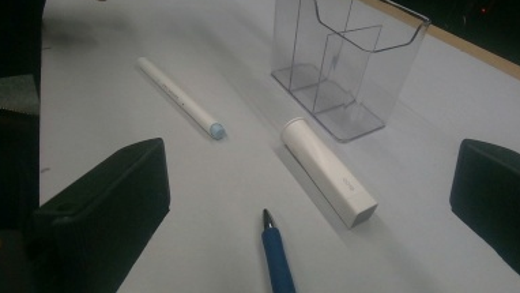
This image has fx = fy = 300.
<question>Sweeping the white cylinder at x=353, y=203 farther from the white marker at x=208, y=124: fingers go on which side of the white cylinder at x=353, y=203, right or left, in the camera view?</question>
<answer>Left.</answer>
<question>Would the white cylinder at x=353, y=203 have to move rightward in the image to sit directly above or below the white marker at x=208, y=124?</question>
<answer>No.</answer>
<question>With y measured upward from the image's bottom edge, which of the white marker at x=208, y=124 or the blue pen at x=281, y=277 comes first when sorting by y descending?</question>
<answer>The white marker.</answer>
